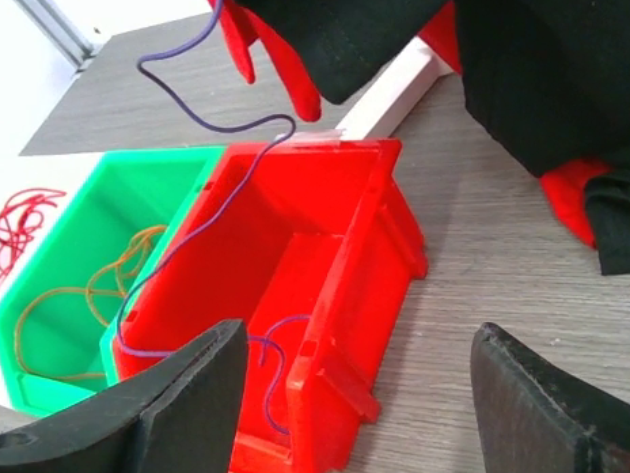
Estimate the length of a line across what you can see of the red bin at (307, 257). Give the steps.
Real size ≈ 12.6 cm
Edge pixels: (194, 238), (383, 351)
Size in pixels = √((383 - 194)² + (351 - 238)²) = 220 px
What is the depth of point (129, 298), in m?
0.318
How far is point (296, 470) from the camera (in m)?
0.254
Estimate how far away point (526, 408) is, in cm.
9.7
